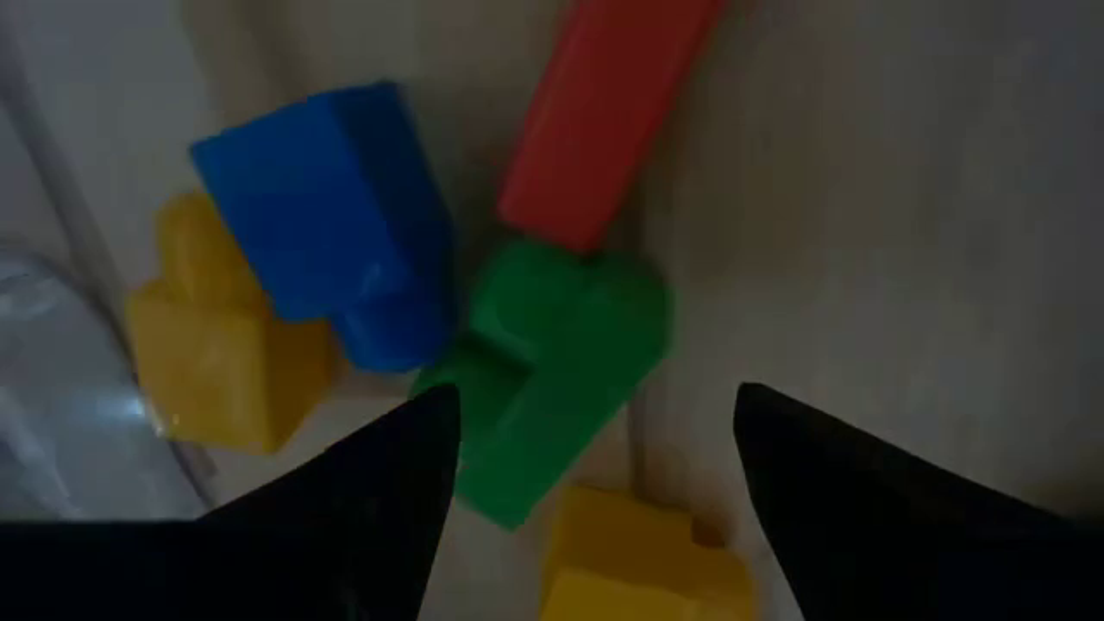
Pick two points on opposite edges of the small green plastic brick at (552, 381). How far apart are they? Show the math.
Real size ≈ 3.8 cm
Opposite edges: (472, 317), (604, 422)
Apparent size = sqrt((604 - 472)^2 + (422 - 317)^2) = 169 px
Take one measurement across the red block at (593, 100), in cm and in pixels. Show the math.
Real size ≈ 2.5 cm
Opposite edges: (545, 75), (654, 132)
Apparent size = sqrt((654 - 545)^2 + (132 - 75)^2) = 123 px
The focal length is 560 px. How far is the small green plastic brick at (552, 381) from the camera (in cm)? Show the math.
Distance = focal length * real size / apparent size = 560 * 3.8 / 169 = 12.6 cm
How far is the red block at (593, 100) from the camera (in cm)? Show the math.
Distance = focal length * real size / apparent size = 560 * 2.5 / 123 = 11.4 cm
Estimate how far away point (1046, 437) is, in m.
0.15
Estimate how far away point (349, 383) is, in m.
0.16
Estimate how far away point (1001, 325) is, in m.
0.14
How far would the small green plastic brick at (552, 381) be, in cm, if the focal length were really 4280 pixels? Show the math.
Distance = focal length * real size / apparent size = 4280 * 3.8 / 169 = 96.2 cm
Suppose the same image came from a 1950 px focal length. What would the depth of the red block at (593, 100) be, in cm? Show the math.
Distance = focal length * real size / apparent size = 1950 * 2.5 / 123 = 39.6 cm
